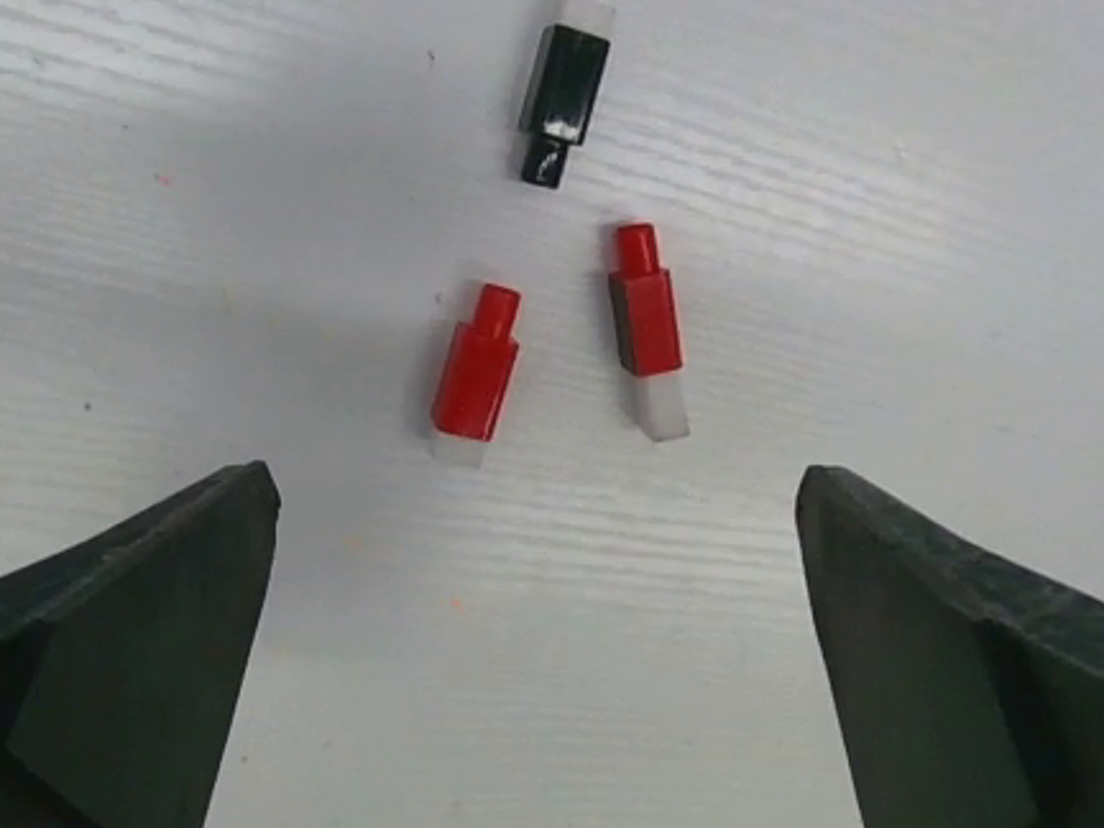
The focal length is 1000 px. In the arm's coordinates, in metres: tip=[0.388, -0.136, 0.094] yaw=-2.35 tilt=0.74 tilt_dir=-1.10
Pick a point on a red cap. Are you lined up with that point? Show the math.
Red cap: pixel (479, 361)
Going straight down, the gripper lands at: (456, 389)
Gap right in the picture ~ 0.006 m
Gap up in the picture ~ 0.006 m
Picture right, in the arm's axes = (cos(yaw), sin(yaw)) = (cos(-2.35), sin(-2.35)) = (-0.703, -0.711)
Picture up, in the arm's axes = (-sin(yaw), cos(yaw)) = (0.711, -0.703)
Move = gap right * picture right + gap up * picture up = 0.006 * (-0.703, -0.711) + 0.006 * (0.711, -0.703) = (0.000, -0.008) m
New position = tip + move = (0.388, -0.136) + (0.000, -0.008) = (0.388, -0.144) m
Length of the move = sqrt(0.000**2 + (-0.008)**2) = 0.008 m
Lined up (within 0.02 m)? 0.008 < 0.02, so yes
